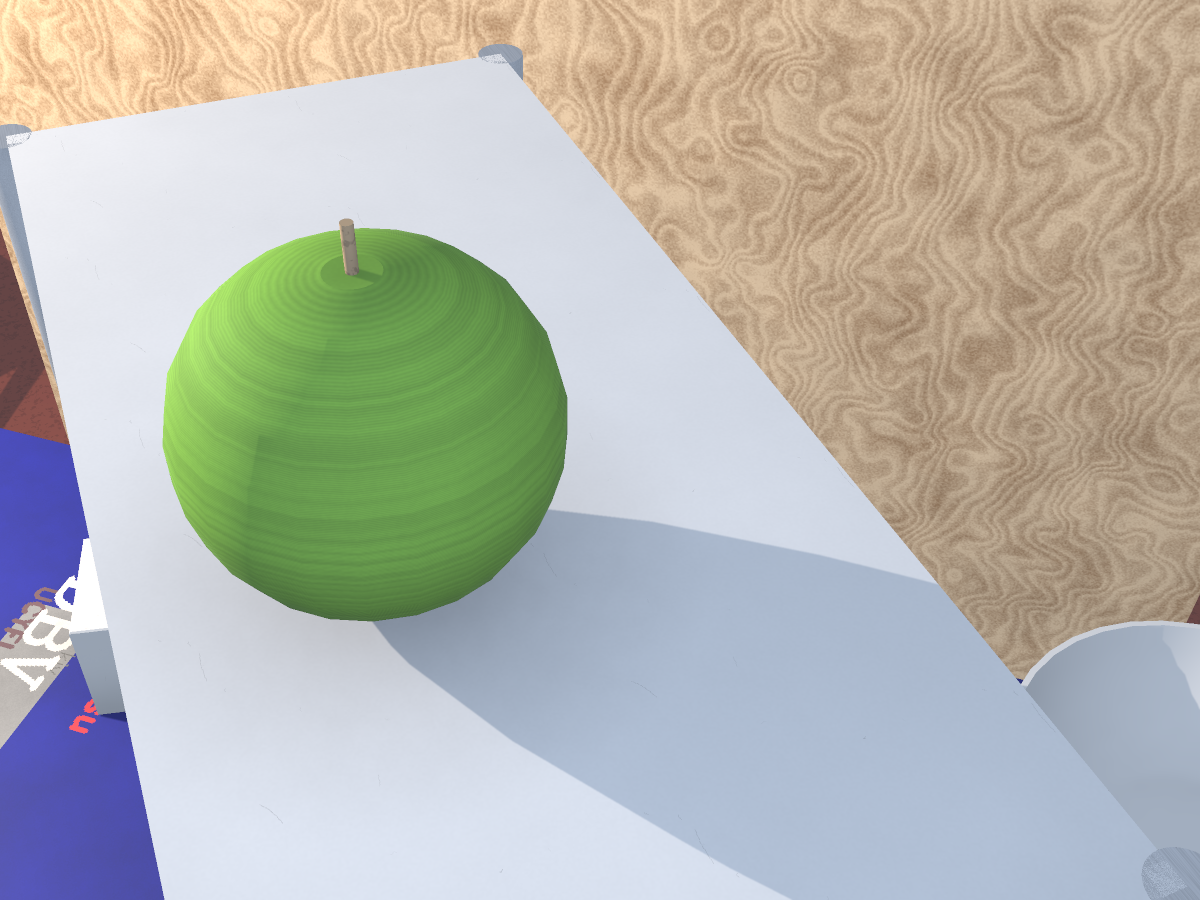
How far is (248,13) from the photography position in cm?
98.7

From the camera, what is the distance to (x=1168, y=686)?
0.68 metres

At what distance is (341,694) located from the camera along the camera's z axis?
0.844ft

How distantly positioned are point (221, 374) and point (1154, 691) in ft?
1.92

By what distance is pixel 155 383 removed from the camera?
32.6 cm

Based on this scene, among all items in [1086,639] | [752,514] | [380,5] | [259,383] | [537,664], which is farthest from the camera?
[380,5]

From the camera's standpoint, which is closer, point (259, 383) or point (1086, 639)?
point (259, 383)

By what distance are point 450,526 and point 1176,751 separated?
56.4cm

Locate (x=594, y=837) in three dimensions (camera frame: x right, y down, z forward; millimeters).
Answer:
(-1, 68, 235)

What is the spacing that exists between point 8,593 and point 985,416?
0.69 m

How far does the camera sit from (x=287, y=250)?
24.7 cm

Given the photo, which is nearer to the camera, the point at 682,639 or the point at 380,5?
the point at 682,639

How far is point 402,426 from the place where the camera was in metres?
0.23

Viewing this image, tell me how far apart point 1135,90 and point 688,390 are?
2.048 feet

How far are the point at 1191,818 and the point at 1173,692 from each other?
6.4 centimetres

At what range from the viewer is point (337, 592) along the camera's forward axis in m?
0.24

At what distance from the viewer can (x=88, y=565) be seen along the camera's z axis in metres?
0.68

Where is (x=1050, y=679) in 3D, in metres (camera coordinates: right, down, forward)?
(0.222, 0.113, 0.662)

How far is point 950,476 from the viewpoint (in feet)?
3.50

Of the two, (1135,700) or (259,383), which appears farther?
(1135,700)

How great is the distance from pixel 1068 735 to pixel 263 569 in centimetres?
53.5

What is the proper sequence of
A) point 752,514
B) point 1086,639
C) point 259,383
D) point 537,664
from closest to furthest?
point 259,383
point 537,664
point 752,514
point 1086,639

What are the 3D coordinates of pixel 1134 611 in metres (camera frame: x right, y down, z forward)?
(0.437, 0.132, 1.097)
